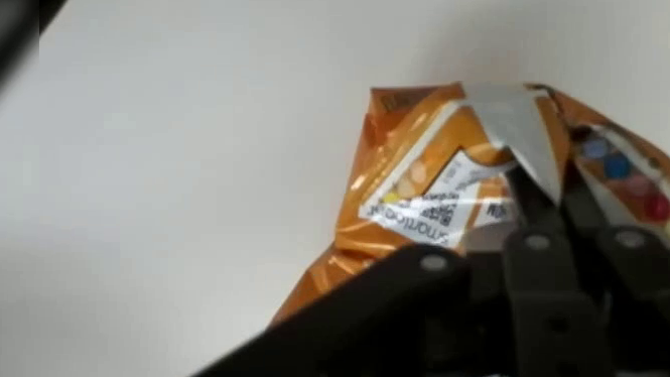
- Depth ordering question: the surface at x=78, y=338 in front of the crinkled packet located at x=410, y=176 relative to the camera? Return JSON.
- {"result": false}
